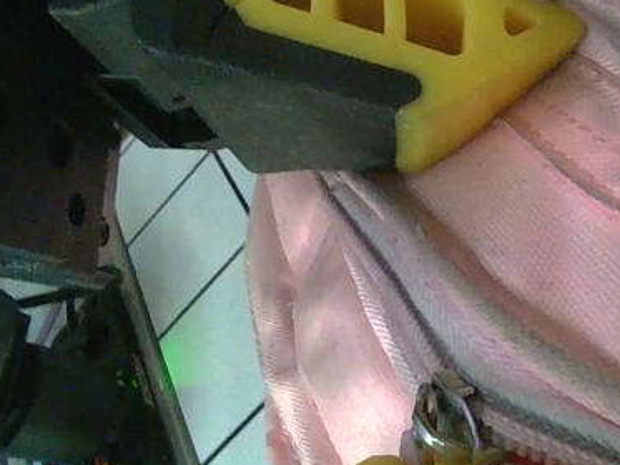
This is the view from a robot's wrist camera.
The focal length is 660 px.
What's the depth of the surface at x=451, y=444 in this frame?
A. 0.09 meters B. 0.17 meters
A
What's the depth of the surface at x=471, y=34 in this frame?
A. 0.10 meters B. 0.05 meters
A
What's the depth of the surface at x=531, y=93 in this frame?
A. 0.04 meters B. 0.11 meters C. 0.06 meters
B
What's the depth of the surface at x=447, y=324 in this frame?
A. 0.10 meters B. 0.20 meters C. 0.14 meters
A
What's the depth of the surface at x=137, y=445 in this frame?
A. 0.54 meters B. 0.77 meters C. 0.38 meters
C
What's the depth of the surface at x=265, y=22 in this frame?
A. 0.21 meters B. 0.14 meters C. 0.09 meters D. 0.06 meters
C
